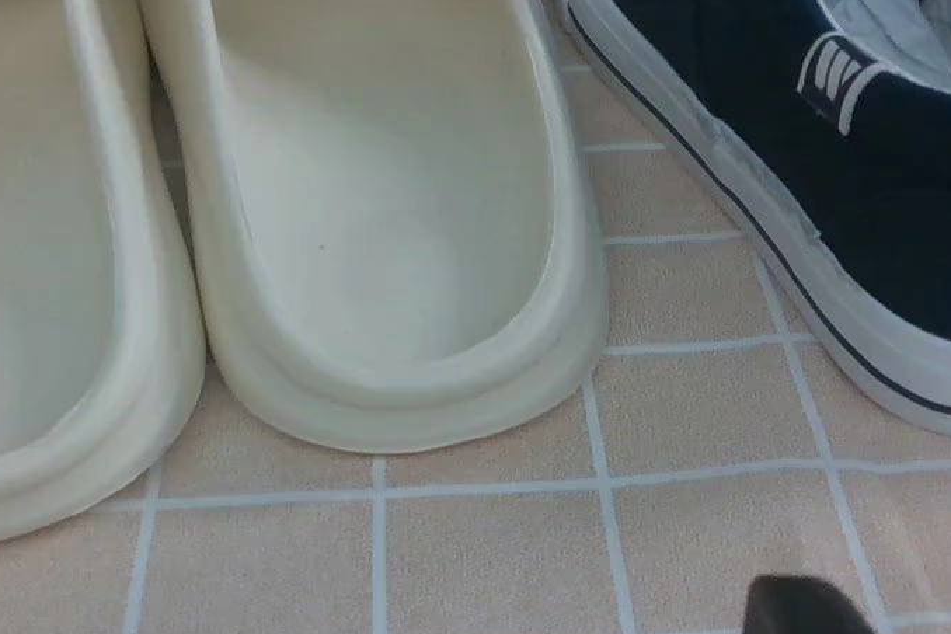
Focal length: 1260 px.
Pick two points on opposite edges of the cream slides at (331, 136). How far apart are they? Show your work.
Real size ≈ 10.6 cm
Endpoints: (184, 166), (563, 91)
Apparent size = √((563 - 184)² + (166 - 91)²) = 386 px
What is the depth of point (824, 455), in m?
0.327
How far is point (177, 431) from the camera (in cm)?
32.6
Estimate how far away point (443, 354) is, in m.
0.333
